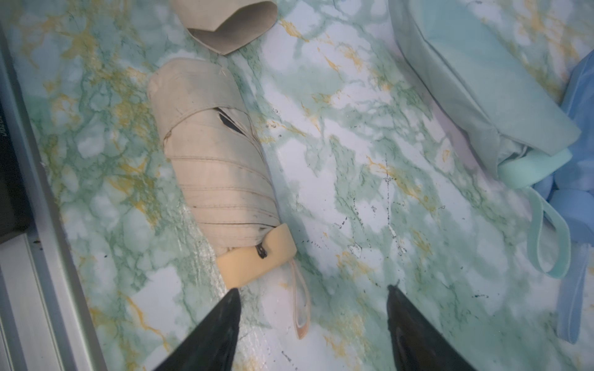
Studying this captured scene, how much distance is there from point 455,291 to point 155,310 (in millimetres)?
244

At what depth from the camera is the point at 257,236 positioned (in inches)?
5.34

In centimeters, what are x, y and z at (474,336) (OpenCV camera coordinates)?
(13.9, 12.2, 17.4)

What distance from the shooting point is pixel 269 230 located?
145 mm

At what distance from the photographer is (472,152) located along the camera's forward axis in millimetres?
204

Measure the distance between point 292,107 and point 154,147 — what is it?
0.126 meters

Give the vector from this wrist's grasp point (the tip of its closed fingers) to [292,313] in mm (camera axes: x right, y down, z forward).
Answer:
(-13, 48, 70)

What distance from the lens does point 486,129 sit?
16.5cm

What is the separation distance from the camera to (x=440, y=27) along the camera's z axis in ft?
0.562

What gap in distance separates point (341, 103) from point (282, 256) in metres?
0.141

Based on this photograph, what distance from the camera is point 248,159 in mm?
148

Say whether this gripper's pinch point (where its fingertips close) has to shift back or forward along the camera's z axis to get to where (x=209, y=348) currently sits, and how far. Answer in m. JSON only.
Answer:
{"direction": "back", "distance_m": 0.022}

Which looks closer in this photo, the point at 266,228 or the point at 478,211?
the point at 266,228

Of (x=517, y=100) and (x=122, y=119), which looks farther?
(x=122, y=119)

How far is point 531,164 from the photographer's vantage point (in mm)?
165

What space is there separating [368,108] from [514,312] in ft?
0.694

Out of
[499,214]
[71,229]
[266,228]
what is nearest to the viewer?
[266,228]

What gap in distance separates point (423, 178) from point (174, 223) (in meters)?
0.221

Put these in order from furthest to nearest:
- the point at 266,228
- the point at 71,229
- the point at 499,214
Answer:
the point at 499,214 → the point at 71,229 → the point at 266,228

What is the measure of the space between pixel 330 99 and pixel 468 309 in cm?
21.2

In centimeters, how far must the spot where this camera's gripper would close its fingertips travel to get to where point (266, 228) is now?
6.0

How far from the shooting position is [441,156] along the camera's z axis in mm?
200

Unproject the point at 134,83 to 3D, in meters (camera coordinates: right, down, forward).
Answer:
(-0.158, -0.083, 0.188)

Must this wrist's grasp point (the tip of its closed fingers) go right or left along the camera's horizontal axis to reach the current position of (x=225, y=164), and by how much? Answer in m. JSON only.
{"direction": "left", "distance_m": 0.056}

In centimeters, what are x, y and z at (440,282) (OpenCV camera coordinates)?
(11.4, 8.1, 17.9)

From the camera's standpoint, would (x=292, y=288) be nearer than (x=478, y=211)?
Yes

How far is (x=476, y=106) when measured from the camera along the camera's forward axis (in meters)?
0.164
